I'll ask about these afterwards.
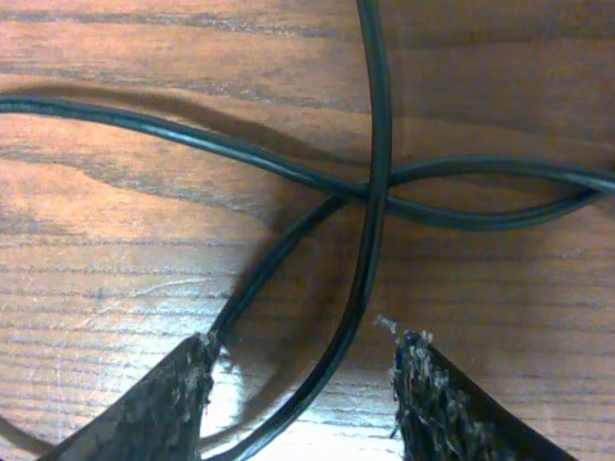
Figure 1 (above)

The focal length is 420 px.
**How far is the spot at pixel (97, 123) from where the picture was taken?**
The depth of the spot at pixel (97, 123) is 11.5 cm.

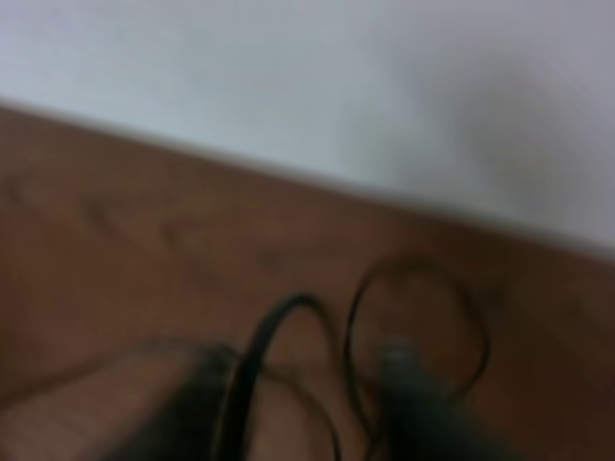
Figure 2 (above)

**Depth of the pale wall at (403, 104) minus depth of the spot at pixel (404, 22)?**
Along the depth axis, the pale wall at (403, 104) lies beyond the spot at pixel (404, 22) by 6.3 cm.

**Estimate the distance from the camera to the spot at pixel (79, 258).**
The spot at pixel (79, 258) sits 42.0 cm from the camera.

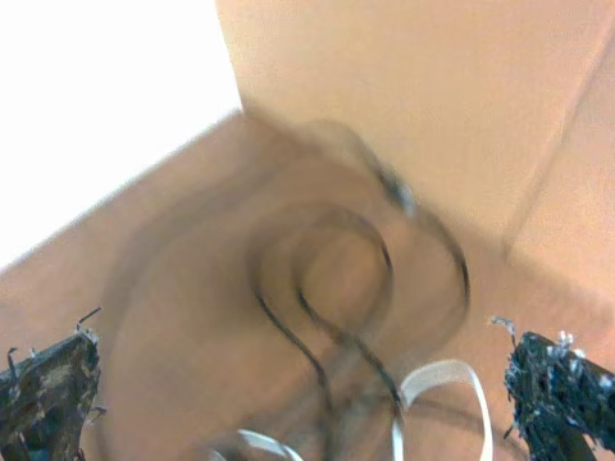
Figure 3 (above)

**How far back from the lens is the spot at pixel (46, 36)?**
The scene depth at the spot at pixel (46, 36) is 38.1 cm.

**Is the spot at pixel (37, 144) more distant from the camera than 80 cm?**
nope

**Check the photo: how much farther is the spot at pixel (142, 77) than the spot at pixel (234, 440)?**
The range offset of the spot at pixel (142, 77) beyond the spot at pixel (234, 440) is 14.0 cm.

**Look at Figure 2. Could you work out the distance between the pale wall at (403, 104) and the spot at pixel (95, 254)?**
The actual distance between the pale wall at (403, 104) and the spot at pixel (95, 254) is close to 33.2 cm.

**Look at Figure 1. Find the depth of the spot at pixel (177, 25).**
The z-distance from the camera to the spot at pixel (177, 25) is 11.3 cm.

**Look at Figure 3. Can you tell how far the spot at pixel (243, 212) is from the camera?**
The camera is separated from the spot at pixel (243, 212) by 47.4 cm.

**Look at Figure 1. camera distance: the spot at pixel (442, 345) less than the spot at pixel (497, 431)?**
nope

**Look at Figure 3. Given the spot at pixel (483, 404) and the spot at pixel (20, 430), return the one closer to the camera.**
From the camera's viewpoint, the closer of the spot at pixel (483, 404) and the spot at pixel (20, 430) is the spot at pixel (20, 430).

